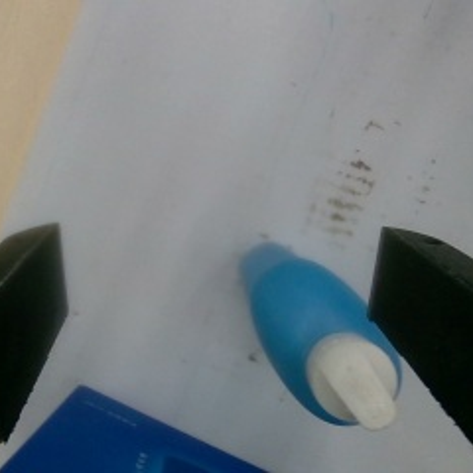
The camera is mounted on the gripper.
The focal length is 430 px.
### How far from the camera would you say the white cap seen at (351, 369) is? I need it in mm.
I'd estimate 166 mm.

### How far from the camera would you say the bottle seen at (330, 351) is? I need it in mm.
I'd estimate 174 mm.

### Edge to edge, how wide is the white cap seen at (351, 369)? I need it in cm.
Somewhere near 3.2 cm.

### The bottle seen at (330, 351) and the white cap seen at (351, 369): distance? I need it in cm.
It comes to 1.1 cm.

